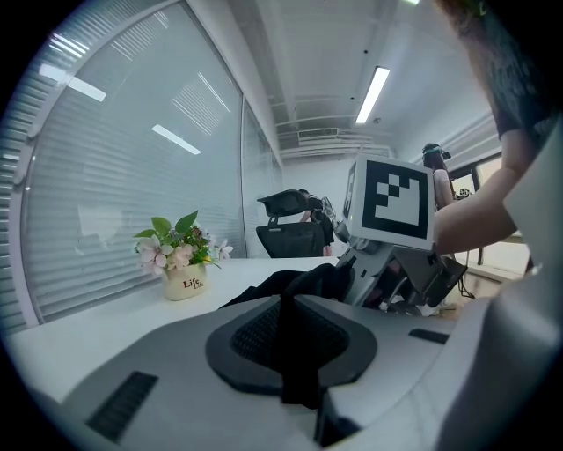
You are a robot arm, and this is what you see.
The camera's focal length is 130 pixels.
1. From where the camera stands, is pixel (365,128) or pixel (352,256) closer? Reply in plain English.
Pixel (352,256) is nearer.
2. Find the depth of pixel (386,134). (Unit: centimeters) A rough figure will do. Reply in plain English.
It's 234 cm away.
3. Note to self: check how much farther pixel (314,148) is from the camera than pixel (179,271). (Unit: centimeters) A rough figure will do. Reply in plain English.
by 251 cm
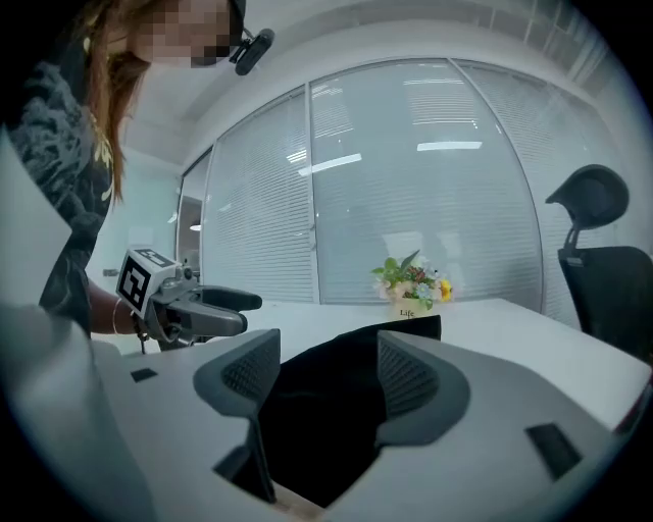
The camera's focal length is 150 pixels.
4. From where the camera stands, is pixel (457,223) or pixel (234,282) closer? Reply in plain English.
Pixel (457,223) is nearer.
5. Find the depth of pixel (217,330). (Unit: centimeters) A rough figure will do. Reply in plain English.
It's 14 cm away.
6. Note to self: check how much farther pixel (361,131) is from the camera than pixel (415,163). (Unit: centimeters) A rough figure will do. Reply in plain English.
by 9 cm
